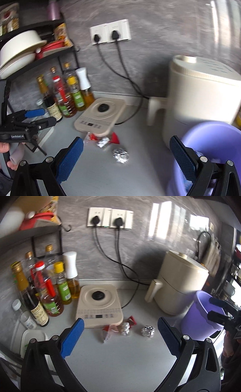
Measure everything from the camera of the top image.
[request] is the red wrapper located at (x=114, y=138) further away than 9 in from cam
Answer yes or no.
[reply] Yes.
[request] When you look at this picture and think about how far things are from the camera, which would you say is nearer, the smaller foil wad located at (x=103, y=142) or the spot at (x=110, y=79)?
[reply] The smaller foil wad located at (x=103, y=142).
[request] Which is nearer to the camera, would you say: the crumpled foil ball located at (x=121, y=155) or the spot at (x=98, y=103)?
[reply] The crumpled foil ball located at (x=121, y=155).
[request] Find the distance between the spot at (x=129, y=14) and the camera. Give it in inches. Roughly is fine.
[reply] 13 in.
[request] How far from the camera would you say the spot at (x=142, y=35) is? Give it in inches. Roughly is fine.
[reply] 14 in.
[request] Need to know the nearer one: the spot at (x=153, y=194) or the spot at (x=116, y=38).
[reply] The spot at (x=153, y=194).
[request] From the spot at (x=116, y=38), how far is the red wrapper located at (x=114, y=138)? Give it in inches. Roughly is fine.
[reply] 14 in.
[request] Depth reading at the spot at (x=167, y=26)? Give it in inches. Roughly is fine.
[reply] 12 in.
